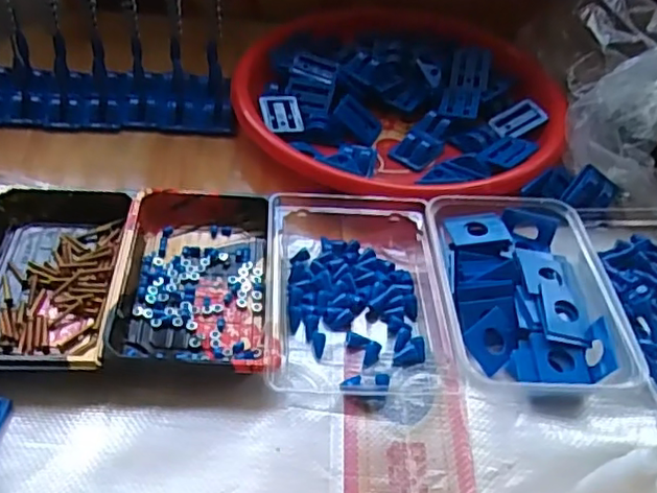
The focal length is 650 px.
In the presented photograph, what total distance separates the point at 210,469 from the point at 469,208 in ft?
0.885

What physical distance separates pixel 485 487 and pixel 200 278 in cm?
23.2

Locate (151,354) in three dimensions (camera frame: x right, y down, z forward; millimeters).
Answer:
(-114, 70, 417)

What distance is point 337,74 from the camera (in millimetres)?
631

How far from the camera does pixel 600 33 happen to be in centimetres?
58.6

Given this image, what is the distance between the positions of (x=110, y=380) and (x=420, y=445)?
7.69 inches

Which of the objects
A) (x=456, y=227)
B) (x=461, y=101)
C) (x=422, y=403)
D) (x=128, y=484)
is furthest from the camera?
(x=461, y=101)

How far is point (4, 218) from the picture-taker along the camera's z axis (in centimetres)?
49.3

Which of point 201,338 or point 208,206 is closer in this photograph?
point 201,338

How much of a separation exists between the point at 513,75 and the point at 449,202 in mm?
221

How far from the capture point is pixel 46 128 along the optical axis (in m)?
0.589

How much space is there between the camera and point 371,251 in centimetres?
49.3

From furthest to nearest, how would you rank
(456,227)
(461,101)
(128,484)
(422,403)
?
(461,101)
(456,227)
(422,403)
(128,484)

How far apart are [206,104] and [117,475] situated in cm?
36.0

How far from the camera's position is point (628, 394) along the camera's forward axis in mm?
430

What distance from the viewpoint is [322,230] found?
0.523 m

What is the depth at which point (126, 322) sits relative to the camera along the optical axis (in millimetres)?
429

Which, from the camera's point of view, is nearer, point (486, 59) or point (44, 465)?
point (44, 465)

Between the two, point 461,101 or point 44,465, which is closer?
point 44,465

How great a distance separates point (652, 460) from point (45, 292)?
37.8cm

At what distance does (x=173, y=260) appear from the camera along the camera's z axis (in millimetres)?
474

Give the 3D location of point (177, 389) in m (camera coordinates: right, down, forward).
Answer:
(-0.095, 0.089, 0.405)

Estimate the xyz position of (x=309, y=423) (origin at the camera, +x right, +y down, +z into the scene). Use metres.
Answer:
(-0.011, 0.107, 0.395)
